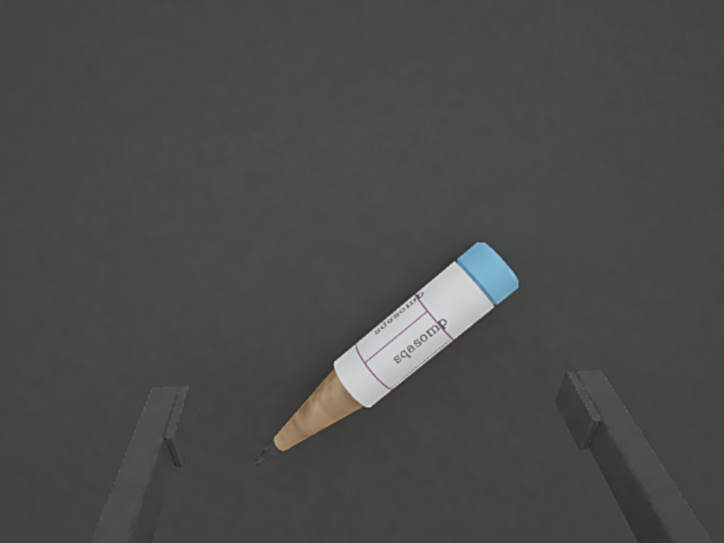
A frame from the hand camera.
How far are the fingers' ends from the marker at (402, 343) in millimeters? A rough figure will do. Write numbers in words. fifteen millimetres
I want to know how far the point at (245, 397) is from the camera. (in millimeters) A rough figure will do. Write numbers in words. one hundred thirty-seven millimetres
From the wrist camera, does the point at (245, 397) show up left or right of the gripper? left
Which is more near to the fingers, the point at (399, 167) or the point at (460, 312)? the point at (460, 312)
